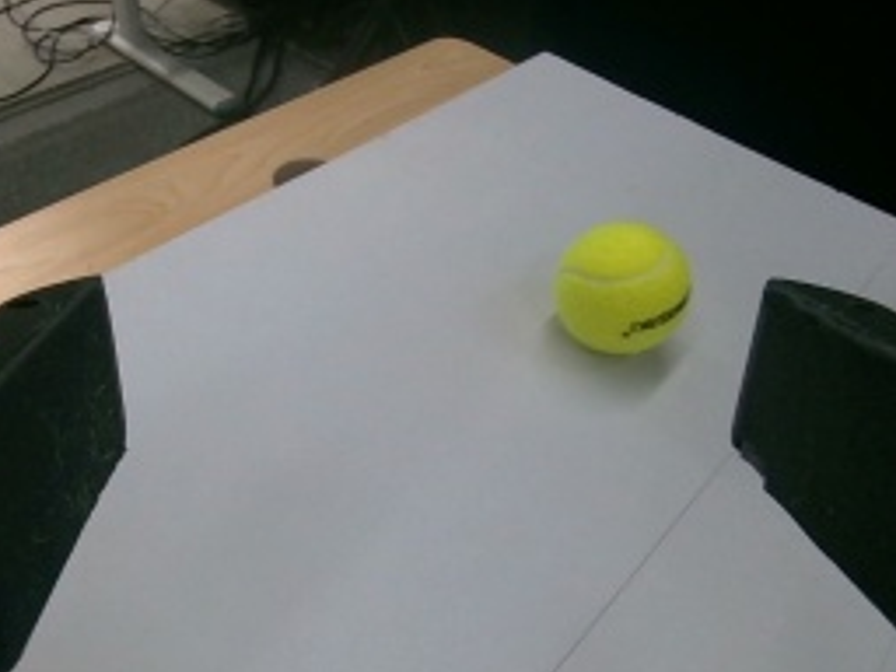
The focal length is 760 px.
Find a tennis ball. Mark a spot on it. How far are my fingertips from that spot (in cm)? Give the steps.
Where the fingertips would meet: pixel (414, 351), depth ≈ 10.8 cm
Tennis ball: pixel (624, 267), depth ≈ 35.6 cm
Forward = object depth - fingertip depth = 35.6 - 10.8 = 24.8 cm
Right of the fingertips ≈ 11.0 cm
Down from the fingertips ≈ -5.0 cm
Total distance = √(forward² + right² + down²) = √(24.8² + 11.0² + (-5.0)²) = 27.6 cm
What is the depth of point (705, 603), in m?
0.31
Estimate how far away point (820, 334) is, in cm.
8.5
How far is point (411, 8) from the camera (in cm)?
152.0
